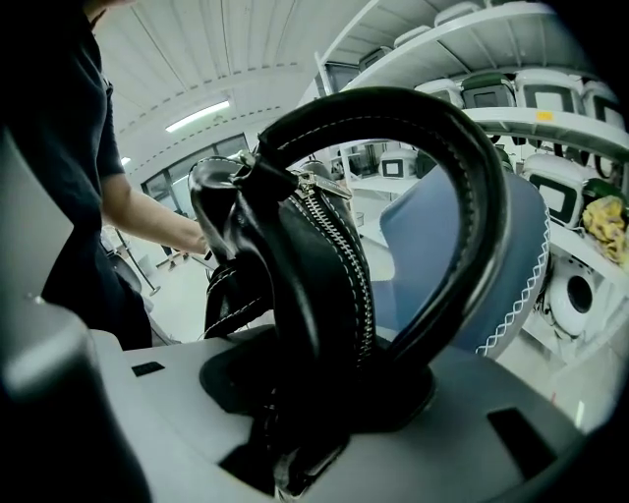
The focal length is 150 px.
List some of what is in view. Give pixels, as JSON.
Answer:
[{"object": "looped black handle", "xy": [471, 195]}, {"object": "zip", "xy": [349, 253]}]

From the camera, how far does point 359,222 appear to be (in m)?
1.582

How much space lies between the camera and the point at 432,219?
0.256 m

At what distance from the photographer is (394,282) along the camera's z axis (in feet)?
1.449
